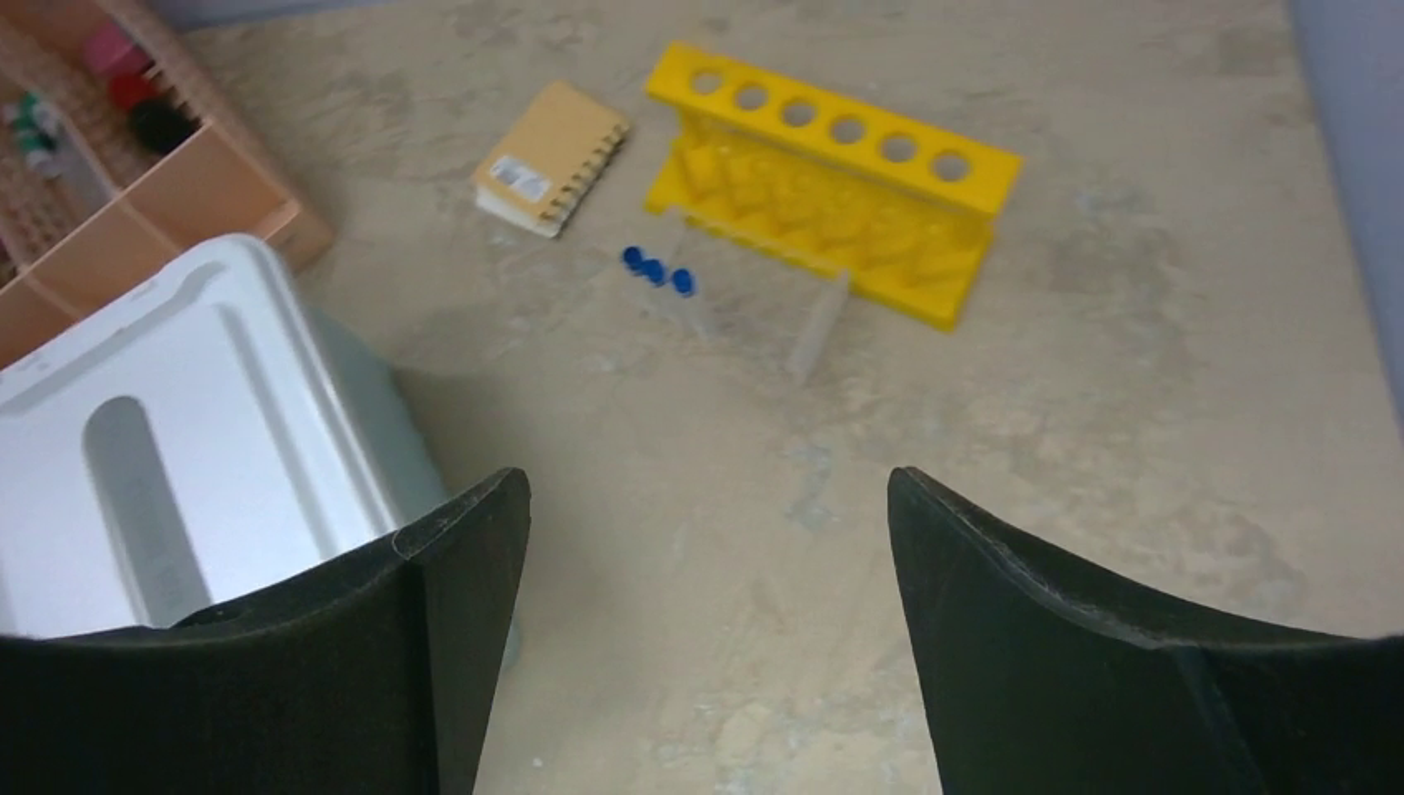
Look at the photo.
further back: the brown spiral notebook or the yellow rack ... The brown spiral notebook.
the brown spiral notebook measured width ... 114 millimeters.
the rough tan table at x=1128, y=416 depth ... 443 millimeters.
